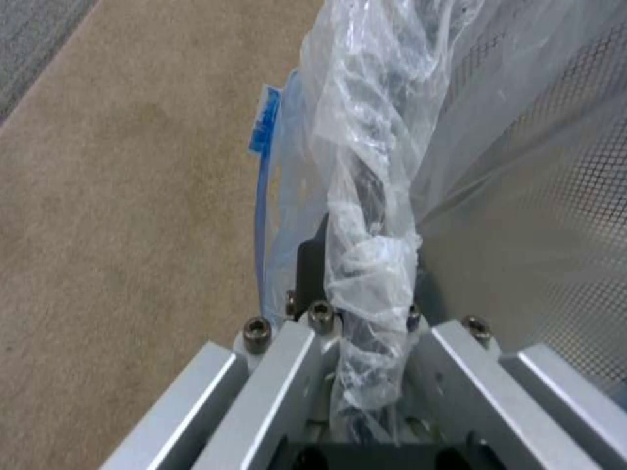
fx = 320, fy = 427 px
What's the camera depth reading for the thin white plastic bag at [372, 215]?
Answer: 10.5 cm
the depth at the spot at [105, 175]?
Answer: 48.1 cm
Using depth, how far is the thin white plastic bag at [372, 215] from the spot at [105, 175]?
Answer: 50.5 cm
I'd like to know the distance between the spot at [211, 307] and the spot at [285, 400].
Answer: 39.3 cm
